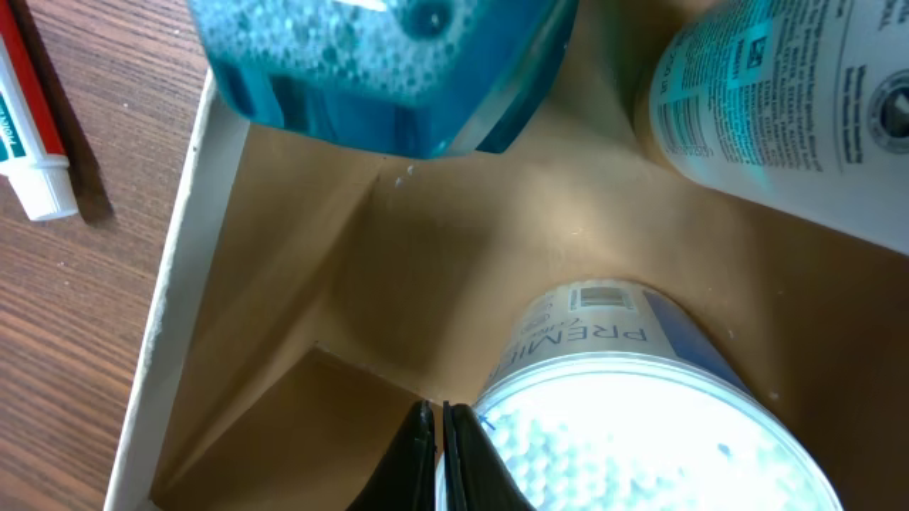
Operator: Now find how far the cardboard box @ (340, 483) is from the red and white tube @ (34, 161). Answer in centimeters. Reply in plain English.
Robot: 16.7 cm
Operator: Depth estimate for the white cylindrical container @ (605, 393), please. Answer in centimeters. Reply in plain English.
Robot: Estimated at 8.7 cm.
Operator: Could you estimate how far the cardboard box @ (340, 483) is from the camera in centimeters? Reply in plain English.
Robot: That's 13.8 cm.
